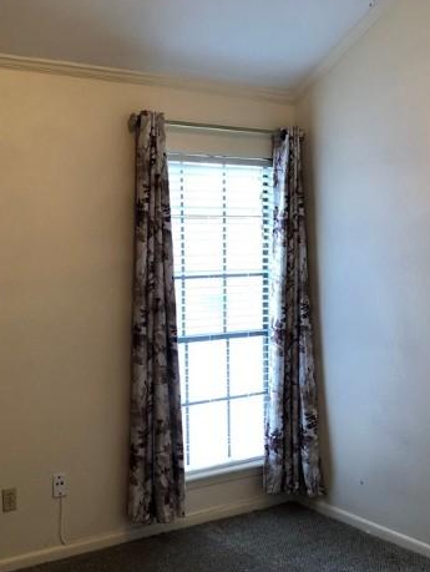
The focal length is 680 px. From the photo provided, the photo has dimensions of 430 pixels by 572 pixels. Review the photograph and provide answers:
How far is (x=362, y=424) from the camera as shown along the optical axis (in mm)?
3528

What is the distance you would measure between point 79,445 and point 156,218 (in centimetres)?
115

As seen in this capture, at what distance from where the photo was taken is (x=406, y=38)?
10.5ft

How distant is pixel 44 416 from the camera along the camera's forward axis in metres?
3.17

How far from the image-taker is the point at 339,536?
3443 mm

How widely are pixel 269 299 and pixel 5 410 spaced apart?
151 cm

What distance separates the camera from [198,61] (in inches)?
134

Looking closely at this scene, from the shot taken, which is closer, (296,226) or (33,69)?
(33,69)

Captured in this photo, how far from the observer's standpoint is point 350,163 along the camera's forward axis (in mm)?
3539

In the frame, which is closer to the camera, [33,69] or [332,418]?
[33,69]

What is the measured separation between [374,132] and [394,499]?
1806mm

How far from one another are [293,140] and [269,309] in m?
0.93

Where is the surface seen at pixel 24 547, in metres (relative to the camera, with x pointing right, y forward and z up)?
(-0.89, 3.15, -1.22)

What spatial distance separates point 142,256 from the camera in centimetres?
326

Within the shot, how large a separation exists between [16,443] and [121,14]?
6.43 ft

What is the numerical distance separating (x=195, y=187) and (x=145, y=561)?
1864 mm

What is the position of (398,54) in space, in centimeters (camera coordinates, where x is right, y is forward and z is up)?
(86, 324, 108)

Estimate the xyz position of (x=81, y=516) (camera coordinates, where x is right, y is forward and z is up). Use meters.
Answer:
(-0.65, 3.28, -1.12)

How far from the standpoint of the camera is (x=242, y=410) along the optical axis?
3799 millimetres

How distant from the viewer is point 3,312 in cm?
306
